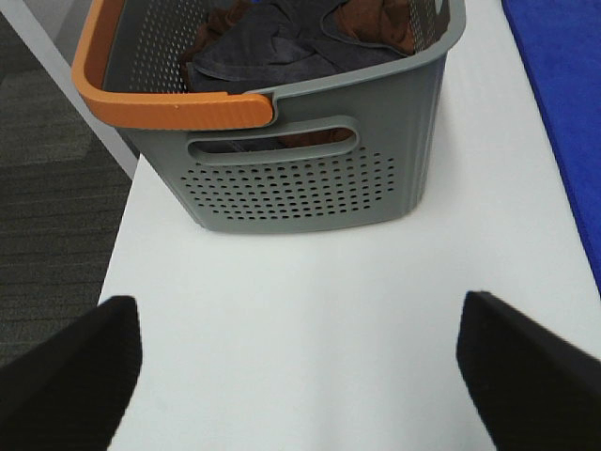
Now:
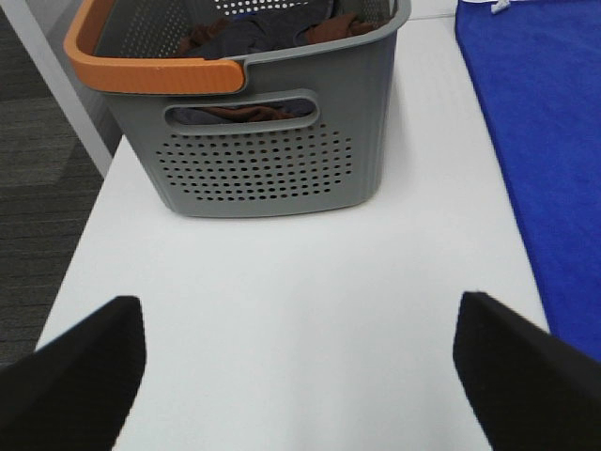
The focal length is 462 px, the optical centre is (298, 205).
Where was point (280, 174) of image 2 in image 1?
[315, 195]
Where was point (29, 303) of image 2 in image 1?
[69, 280]
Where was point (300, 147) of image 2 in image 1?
[336, 169]
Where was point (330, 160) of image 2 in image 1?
[370, 179]
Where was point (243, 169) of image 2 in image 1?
[275, 192]
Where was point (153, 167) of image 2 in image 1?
[179, 190]
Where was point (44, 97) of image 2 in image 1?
hidden
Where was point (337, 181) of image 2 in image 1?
[378, 198]
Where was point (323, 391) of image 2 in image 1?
[369, 433]
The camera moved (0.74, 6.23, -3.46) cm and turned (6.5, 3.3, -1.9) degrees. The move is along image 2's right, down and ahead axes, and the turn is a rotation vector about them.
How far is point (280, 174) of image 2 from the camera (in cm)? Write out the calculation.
Same point in image 1: (315, 195)
Lens distortion: small
Without the rotation = (315, 195) rotated by (-6.5, -3.3, 1.9) degrees = (288, 248)
Disparity in y = 248 - 174 = 74 px
Pixels from centre = 248 - 205 = 43 px
Depth = (focal length * move down - pixels from centre * move ahead) / disparity = (462 * 6.23 - 43 * (-3.46)) / 74 = (2878.26 - (-148.78)) / 74 = 3027.04 / 74 = 40.9 cm
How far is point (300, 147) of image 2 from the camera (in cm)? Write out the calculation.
Same point in image 1: (336, 169)
Lens distortion: small
Without the rotation = (336, 169) rotated by (-6.5, -3.3, 1.9) degrees = (310, 222)
Disparity in y = 222 - 147 = 75 px
Pixels from centre = 222 - 205 = 17 px
Depth = (focal length * move down - pixels from centre * move ahead) / disparity = (462 * 6.23 - 17 * (-3.46)) / 75 = (2878.26 - (-58.82)) / 75 = 2937.08 / 75 = 39.2 cm
